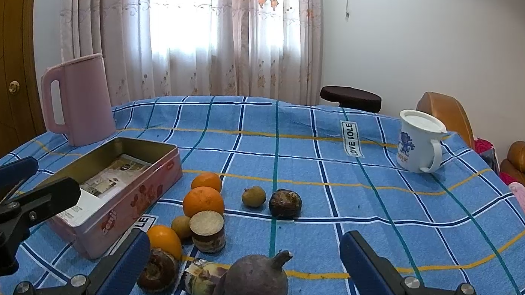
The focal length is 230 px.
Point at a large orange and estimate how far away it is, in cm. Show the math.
Location: (202, 199)
Endpoints: (182, 202), (223, 199)
Apparent size = sqrt((223 - 182)**2 + (202 - 199)**2) = 41 px
Physical size ~ 4.5 cm
Distance = focal length * physical size / apparent size = 230 * 4.5 / 41 = 25.2 cm
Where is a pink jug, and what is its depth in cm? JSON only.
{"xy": [81, 77], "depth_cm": 40.8}
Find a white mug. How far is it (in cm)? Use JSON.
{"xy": [419, 146], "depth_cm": 32.1}
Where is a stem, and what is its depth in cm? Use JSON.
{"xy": [283, 256], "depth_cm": 14.9}
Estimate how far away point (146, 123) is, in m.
0.538
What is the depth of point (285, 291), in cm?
14.8
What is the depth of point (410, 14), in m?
1.485
